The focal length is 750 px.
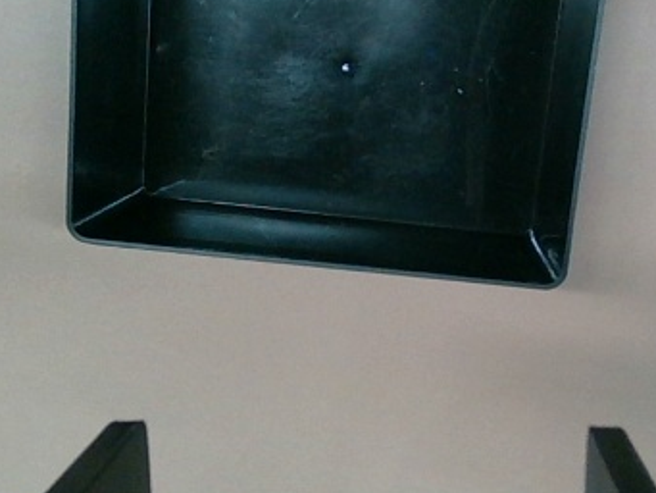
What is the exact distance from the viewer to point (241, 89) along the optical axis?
56.0 cm

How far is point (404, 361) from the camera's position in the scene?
1.945ft

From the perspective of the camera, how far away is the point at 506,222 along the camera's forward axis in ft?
1.821

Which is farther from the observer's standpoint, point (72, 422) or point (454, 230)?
point (72, 422)

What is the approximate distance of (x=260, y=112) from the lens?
1.845 feet

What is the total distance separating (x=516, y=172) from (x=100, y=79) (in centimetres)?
29.9

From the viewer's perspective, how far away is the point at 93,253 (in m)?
0.608

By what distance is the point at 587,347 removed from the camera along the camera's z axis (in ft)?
1.869

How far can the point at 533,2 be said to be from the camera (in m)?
0.512

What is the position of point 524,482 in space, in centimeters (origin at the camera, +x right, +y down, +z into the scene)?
(15.9, 18.9, 60.3)

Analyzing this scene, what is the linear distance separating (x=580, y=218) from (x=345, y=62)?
0.696 ft

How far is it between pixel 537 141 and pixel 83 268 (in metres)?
0.364

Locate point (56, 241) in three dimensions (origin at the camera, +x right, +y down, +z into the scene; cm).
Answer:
(-20.8, -0.6, 60.9)

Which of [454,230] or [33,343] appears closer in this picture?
[454,230]

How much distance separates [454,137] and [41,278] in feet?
1.117

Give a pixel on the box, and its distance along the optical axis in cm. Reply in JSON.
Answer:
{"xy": [114, 37], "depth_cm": 52.0}

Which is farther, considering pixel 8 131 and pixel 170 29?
pixel 8 131

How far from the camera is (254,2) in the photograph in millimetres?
543
